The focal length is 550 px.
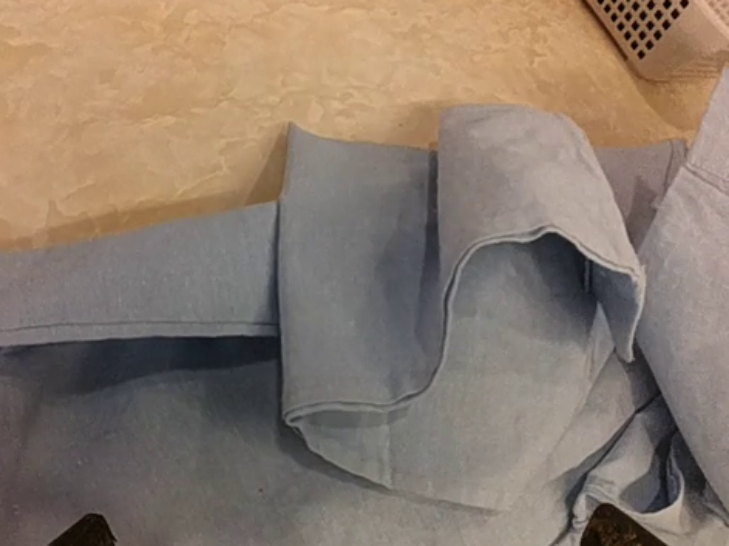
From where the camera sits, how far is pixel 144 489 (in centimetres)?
17.0

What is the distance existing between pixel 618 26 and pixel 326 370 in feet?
1.352

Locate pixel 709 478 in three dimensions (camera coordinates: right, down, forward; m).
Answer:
(0.177, 0.104, 0.227)

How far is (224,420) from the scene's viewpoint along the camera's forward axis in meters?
0.192

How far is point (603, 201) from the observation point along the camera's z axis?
0.195 meters

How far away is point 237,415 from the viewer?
0.640 feet

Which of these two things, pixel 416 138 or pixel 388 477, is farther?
pixel 416 138

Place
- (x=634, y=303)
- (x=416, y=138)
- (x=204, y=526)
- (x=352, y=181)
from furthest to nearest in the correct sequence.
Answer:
(x=416, y=138), (x=352, y=181), (x=634, y=303), (x=204, y=526)

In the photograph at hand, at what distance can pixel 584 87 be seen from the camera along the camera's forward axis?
37.4 cm

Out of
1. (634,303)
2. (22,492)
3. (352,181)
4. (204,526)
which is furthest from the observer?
(352,181)

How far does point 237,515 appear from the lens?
18.1 centimetres

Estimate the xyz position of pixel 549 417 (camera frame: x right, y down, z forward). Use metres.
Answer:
(0.081, 0.063, 0.224)

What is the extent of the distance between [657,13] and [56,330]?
17.66 inches

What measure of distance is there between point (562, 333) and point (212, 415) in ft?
0.517

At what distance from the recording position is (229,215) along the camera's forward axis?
0.191m

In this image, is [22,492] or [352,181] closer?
[22,492]

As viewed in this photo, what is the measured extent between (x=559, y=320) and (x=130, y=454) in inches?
7.51

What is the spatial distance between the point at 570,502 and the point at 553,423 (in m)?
0.043

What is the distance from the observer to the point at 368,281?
0.193 metres

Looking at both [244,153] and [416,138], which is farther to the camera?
[416,138]

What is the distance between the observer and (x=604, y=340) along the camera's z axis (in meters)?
0.256

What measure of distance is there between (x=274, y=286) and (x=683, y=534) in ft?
0.843

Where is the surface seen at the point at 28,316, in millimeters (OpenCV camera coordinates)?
(-97, 13, 138)
